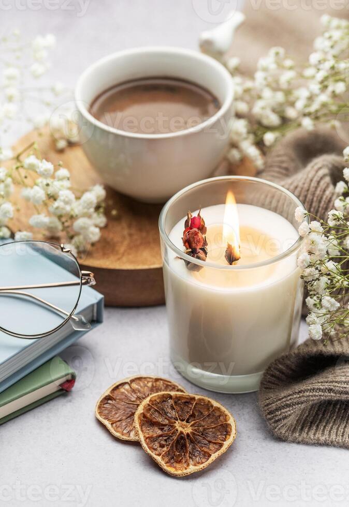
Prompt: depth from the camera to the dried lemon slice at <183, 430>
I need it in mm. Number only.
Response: 499

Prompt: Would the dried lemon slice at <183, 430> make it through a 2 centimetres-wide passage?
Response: no

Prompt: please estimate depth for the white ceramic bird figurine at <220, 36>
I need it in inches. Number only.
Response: 25.3

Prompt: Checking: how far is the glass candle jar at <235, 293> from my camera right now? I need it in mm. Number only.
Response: 494

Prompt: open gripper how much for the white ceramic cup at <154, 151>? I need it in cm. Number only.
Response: 9.4

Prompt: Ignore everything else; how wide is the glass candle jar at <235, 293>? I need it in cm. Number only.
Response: 7.2

